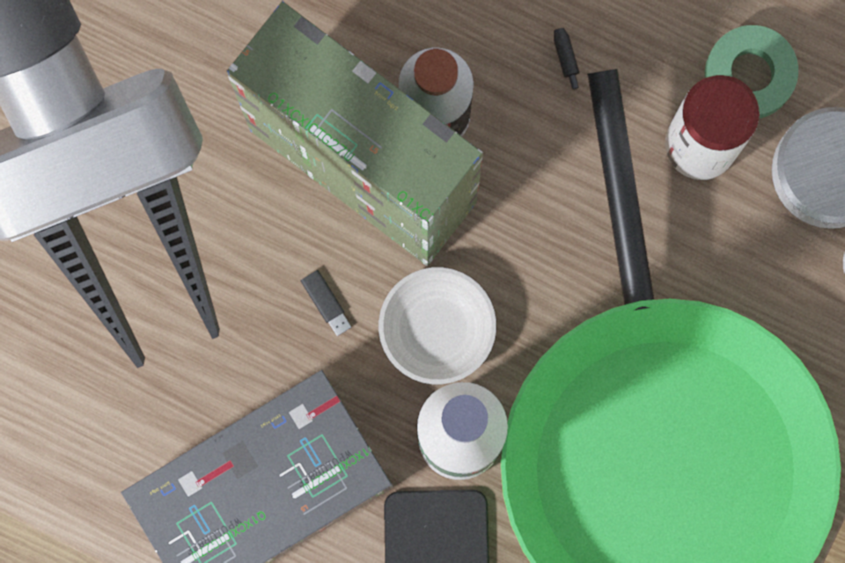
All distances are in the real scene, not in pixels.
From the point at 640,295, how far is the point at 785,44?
219 mm

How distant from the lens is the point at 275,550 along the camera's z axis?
1774mm

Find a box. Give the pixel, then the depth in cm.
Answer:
(260, 482), 178.0 cm

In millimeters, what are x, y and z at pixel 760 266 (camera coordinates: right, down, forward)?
(247, -11, 1858)

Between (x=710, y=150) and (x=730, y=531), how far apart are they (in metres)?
0.286

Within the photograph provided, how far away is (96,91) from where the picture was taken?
148.9 cm

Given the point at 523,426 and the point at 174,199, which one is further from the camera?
the point at 523,426

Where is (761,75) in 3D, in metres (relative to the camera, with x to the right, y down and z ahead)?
(0.250, -0.152, 1.875)

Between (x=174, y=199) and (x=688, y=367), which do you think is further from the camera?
(x=688, y=367)

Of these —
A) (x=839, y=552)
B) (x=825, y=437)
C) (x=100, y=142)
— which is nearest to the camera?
(x=100, y=142)

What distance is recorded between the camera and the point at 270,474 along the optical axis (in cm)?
178.0

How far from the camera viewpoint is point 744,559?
6.003 ft

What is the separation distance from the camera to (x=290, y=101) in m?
1.646

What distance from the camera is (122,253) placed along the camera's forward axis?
73.25 inches

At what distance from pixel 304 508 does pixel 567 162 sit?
0.323m

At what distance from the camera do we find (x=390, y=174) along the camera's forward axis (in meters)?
1.641

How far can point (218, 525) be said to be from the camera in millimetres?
1776

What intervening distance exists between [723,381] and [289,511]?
0.331 m
